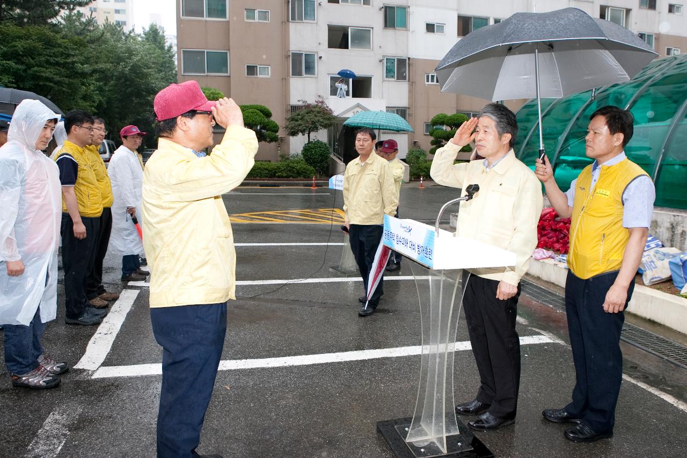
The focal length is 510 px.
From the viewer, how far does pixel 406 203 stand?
53.9ft

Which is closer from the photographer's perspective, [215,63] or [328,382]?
[328,382]

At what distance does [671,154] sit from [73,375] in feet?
25.0

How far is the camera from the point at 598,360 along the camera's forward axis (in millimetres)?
3270

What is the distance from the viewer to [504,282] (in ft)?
10.4

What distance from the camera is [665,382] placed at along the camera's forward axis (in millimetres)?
4133

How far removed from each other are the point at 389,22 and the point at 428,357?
30.0m

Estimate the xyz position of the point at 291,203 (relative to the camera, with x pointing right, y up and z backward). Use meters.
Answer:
(-1.59, 0.77, -15.66)

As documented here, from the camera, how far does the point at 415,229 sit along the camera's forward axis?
2664mm

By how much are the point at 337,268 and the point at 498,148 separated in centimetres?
468

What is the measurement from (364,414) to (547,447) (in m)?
1.20

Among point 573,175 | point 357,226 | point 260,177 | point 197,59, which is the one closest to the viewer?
point 357,226

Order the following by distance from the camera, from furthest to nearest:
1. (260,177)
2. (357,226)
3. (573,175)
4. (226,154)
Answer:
1. (260,177)
2. (573,175)
3. (357,226)
4. (226,154)

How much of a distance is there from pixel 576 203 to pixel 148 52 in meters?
40.4

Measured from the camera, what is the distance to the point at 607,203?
3203mm

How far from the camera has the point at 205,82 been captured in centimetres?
2872

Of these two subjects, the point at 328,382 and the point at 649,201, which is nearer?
the point at 649,201

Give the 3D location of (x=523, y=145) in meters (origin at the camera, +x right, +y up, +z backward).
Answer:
(3.71, 1.72, -10.59)

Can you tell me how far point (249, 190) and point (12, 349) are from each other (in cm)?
1628

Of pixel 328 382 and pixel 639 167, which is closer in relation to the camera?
pixel 639 167

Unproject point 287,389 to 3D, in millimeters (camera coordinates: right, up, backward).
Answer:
(-429, -1226, -3932)

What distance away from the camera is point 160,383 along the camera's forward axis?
403 cm

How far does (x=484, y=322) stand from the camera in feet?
11.2
